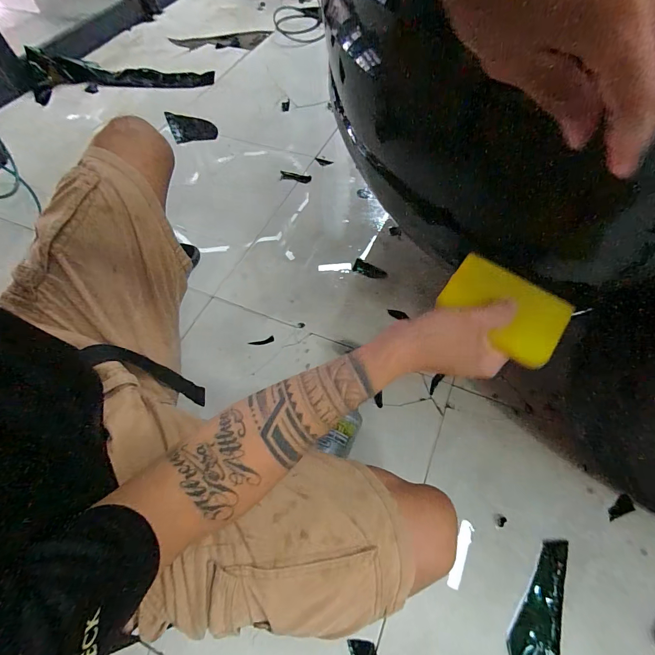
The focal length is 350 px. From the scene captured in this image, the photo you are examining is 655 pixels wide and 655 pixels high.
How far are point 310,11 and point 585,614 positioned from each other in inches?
91.05

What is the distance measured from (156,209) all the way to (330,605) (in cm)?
50.7

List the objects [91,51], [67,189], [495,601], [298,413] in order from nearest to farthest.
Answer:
[298,413] → [67,189] → [495,601] → [91,51]

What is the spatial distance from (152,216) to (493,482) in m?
0.704

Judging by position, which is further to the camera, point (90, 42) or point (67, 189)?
point (90, 42)

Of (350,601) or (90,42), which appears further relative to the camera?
(90,42)

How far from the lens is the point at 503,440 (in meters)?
0.656

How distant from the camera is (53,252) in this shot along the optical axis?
1.310 feet

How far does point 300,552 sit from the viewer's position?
343mm

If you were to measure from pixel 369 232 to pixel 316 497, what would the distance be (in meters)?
0.727

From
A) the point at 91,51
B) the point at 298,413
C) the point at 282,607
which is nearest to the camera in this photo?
the point at 298,413

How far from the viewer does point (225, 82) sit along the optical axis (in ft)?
4.598

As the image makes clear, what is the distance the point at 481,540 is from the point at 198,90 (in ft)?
5.620

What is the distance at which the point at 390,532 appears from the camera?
36.9 cm

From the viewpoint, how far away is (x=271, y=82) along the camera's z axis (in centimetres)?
134.5

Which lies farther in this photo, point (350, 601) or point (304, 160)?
point (304, 160)

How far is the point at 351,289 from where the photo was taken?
0.870m

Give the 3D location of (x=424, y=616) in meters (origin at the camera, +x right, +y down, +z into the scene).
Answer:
(0.151, 0.450, 0.536)

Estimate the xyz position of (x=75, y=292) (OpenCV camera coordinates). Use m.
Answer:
(-0.294, -0.041, 0.408)

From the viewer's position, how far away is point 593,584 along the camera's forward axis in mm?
542

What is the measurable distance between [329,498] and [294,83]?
1510 mm

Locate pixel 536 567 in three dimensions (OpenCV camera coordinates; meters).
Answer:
(0.336, 0.385, 0.552)

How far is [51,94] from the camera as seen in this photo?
136.6cm
